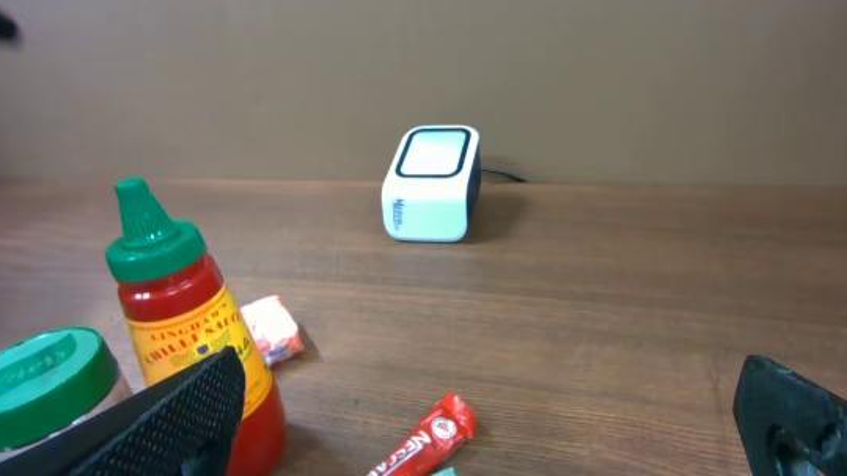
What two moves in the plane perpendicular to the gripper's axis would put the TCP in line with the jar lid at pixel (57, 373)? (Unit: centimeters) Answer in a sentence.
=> Move the gripper 22.5 cm to the left and 12.3 cm down.
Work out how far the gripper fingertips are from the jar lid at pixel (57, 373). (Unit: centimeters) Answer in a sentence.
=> The distance separating the jar lid at pixel (57, 373) from the fingertips is 28.6 cm.
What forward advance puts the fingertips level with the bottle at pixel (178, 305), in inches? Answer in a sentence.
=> In the gripper's forward direction, the gap from the tips to the bottle at pixel (178, 305) measures 4.8 in.
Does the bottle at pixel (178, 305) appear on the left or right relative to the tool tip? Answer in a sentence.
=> Aligning the TCP with the bottle at pixel (178, 305) requires a shift to the left.
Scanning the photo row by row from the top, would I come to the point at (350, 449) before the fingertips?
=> No.
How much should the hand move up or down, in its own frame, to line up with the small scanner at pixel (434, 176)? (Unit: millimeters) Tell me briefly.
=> It's 132 mm down.
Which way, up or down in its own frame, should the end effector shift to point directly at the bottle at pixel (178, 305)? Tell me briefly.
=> Move the gripper down.
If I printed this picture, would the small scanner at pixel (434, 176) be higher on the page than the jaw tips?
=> Yes.
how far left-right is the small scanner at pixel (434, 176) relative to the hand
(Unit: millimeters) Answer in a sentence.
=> The side offset from the fingertips to the small scanner at pixel (434, 176) works out to 60 mm to the left.
